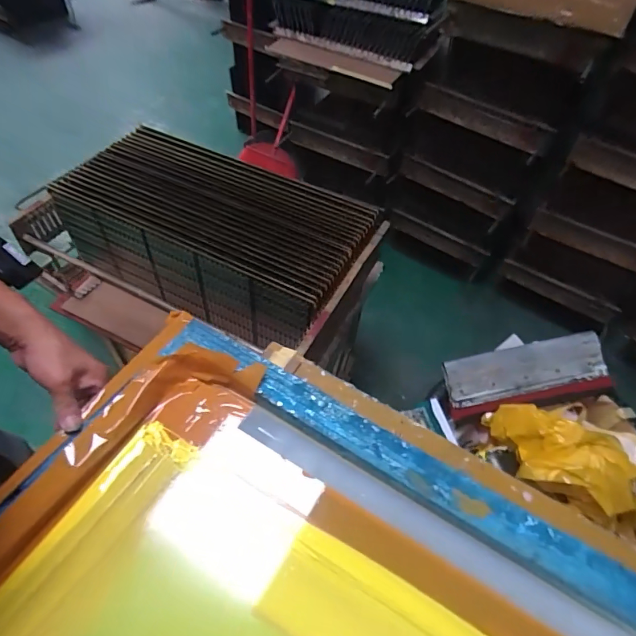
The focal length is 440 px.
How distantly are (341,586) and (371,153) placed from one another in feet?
4.694

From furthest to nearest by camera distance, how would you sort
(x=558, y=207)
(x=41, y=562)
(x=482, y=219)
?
1. (x=482, y=219)
2. (x=558, y=207)
3. (x=41, y=562)

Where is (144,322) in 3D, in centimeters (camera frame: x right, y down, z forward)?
(-40.5, 1.0, 101.7)

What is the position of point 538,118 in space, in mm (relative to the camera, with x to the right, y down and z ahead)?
(617, -558, 1217)

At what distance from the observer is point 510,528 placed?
431 millimetres

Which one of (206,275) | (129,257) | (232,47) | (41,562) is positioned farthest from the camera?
(232,47)

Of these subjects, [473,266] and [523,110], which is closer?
[523,110]

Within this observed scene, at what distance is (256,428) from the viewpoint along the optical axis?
1.677 feet

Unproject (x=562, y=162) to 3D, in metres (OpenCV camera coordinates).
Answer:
(0.706, -0.451, 1.259)

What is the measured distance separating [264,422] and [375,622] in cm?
22.7

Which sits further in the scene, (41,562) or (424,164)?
(424,164)

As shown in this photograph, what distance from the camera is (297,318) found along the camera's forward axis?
78.0cm

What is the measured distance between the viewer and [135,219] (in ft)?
2.753

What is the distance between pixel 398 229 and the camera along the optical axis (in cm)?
178.6

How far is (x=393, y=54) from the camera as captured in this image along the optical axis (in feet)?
4.580

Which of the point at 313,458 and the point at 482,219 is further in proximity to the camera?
the point at 482,219

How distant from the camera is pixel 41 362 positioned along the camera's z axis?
0.466 meters

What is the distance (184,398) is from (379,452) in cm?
24.1

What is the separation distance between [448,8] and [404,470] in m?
1.171

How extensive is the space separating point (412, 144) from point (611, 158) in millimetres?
569

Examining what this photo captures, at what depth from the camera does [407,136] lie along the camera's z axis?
1.429 meters

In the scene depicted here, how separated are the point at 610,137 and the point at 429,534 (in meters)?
1.282

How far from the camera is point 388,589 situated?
1.382ft
